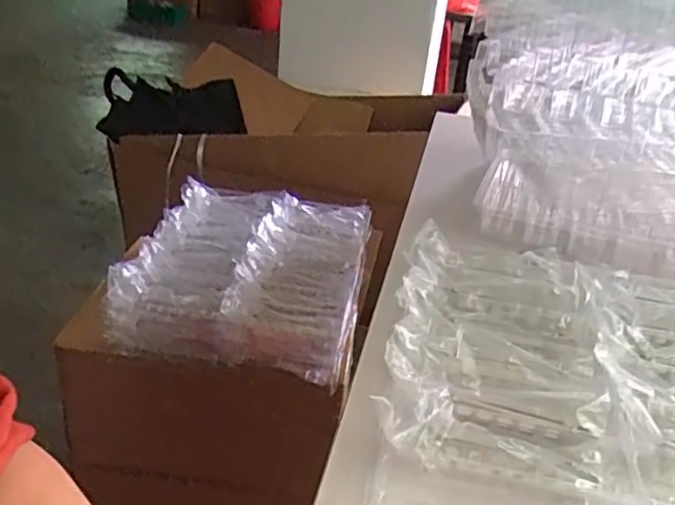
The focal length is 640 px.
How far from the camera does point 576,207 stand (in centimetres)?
71.2

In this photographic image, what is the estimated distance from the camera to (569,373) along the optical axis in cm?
51.3

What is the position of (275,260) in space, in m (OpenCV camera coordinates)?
(-0.097, 0.013, 0.997)

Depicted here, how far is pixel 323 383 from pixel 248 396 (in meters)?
0.11

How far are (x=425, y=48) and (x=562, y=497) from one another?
205.8 centimetres

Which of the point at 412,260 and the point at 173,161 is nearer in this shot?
the point at 412,260

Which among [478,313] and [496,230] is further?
[496,230]

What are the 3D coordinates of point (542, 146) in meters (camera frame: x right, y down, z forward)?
(0.214, -0.111, 0.666)

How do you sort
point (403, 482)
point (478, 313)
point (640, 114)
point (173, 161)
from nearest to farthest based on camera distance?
point (403, 482) → point (478, 313) → point (640, 114) → point (173, 161)

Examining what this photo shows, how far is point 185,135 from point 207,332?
1014 millimetres

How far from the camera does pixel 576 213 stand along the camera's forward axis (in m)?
0.72

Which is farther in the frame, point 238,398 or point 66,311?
point 66,311

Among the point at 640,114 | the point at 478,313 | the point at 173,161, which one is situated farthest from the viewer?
the point at 173,161

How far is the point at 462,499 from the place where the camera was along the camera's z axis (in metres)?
0.42

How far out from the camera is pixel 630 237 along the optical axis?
0.73 meters

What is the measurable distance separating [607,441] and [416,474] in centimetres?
13.8

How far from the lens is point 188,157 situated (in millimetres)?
1789

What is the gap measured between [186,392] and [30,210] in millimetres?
1326

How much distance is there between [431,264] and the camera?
61.8 centimetres

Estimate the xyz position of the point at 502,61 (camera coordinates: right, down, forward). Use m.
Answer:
(0.197, -0.228, 0.760)

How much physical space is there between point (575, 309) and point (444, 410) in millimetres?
208

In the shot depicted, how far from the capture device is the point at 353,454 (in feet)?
1.49

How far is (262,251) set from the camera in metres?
1.01
